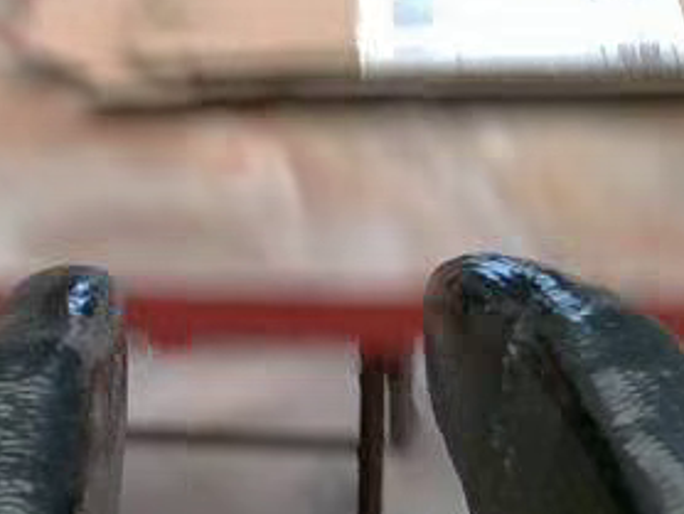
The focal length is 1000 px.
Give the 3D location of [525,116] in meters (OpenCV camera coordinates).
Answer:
(0.054, -0.042, 0.322)

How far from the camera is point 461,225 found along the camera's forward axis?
0.278 meters

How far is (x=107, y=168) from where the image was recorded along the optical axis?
311 mm

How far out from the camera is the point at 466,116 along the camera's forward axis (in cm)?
32.4

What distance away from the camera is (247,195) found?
0.960 ft

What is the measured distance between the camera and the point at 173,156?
0.313 m

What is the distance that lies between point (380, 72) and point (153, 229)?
96mm

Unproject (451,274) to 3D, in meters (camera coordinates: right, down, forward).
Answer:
(0.010, 0.002, 0.100)

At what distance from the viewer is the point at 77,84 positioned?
1.172ft

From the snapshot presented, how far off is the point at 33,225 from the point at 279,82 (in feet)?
0.314

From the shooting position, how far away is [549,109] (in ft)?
1.063

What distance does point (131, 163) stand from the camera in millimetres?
311

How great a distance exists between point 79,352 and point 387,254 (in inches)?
7.89

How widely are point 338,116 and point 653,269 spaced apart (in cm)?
11.1

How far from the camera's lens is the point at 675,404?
0.069 metres

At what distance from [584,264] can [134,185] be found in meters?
0.132

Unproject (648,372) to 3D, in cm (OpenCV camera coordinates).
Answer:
(2.1, 0.8, 7.2)
